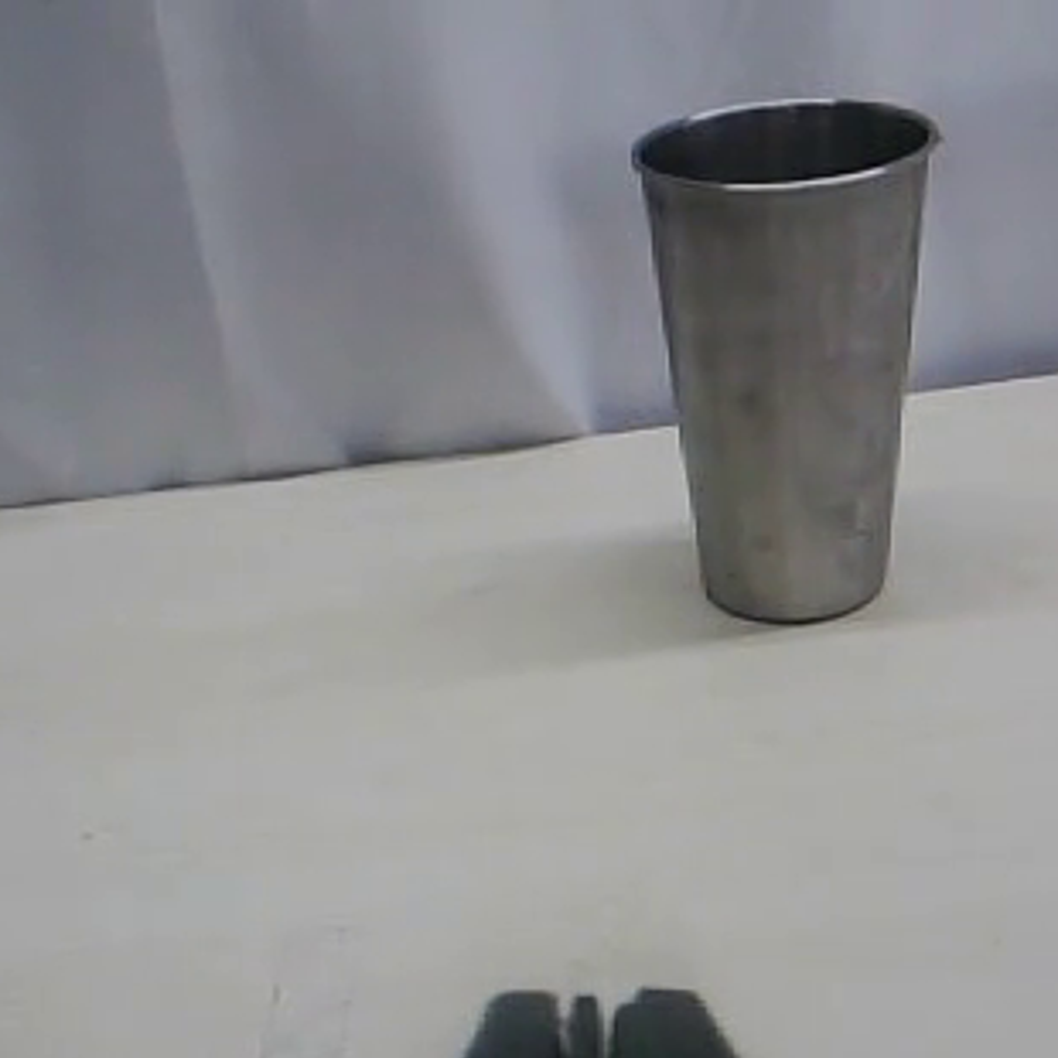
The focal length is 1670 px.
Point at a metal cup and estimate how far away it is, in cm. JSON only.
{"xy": [779, 203], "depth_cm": 46.7}
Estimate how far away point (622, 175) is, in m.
0.64
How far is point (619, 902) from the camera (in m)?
0.43
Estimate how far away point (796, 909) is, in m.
0.42
